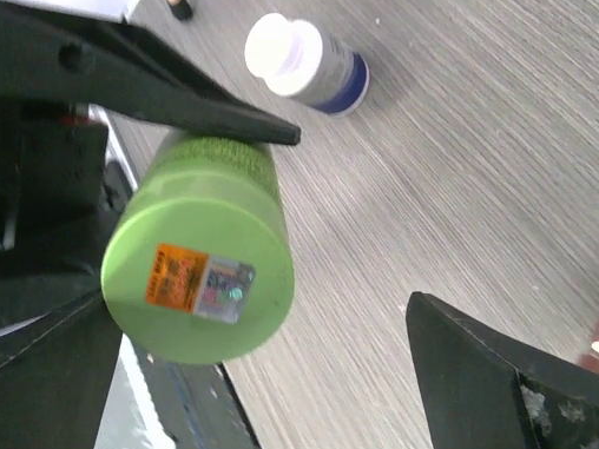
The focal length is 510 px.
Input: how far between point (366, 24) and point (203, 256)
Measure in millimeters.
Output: The direct distance between point (366, 24) and point (203, 256) works out to 316 millimeters.
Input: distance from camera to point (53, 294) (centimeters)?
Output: Point (53, 294) lies at roughly 16.2 centimeters from the camera.
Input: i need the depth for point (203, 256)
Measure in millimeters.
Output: Point (203, 256) sits 125 millimeters from the camera.
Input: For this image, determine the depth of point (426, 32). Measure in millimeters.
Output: Point (426, 32) sits 358 millimeters from the camera.
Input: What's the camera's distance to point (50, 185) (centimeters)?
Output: Point (50, 185) has a depth from the camera of 18.2 centimeters.
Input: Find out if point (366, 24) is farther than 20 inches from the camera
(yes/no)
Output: no
